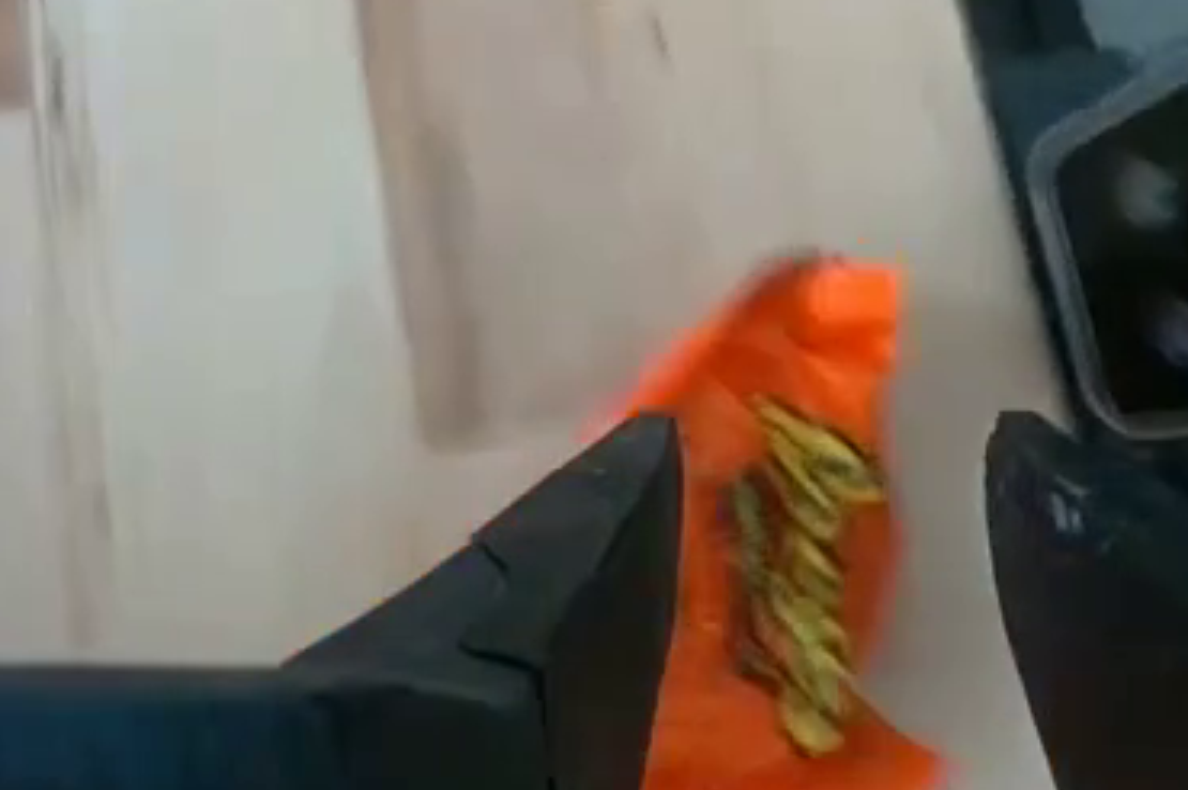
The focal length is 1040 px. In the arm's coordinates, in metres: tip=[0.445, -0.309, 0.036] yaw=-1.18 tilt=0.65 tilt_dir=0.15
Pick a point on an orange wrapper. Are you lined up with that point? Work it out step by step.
Orange wrapper: pixel (791, 566)
Going straight down, the gripper lands at: (798, 485)
Gap right in the image ≈ -0.001 m
Gap up in the image ≈ -0.009 m
Image right, in the arm's axes = (cos(yaw), sin(yaw)) = (cos(-1.18), sin(-1.18)) = (0.381, -0.925)
Image up, in the arm's axes = (-sin(yaw), cos(yaw)) = (0.925, 0.381)
Move = gap right × image right + gap up × image up = -0.001 × (0.381, -0.925) + (-0.009) × (0.925, 0.381) = (-0.009, -0.003) m
Target = tip + move = (0.445, -0.309) + (-0.009, -0.003) = (0.436, -0.312) m
Length of the move = √((-0.009)² + (-0.003)²) = 0.009 m
Lined up (within 0.02 m)? 0.009 < 0.02, so yes
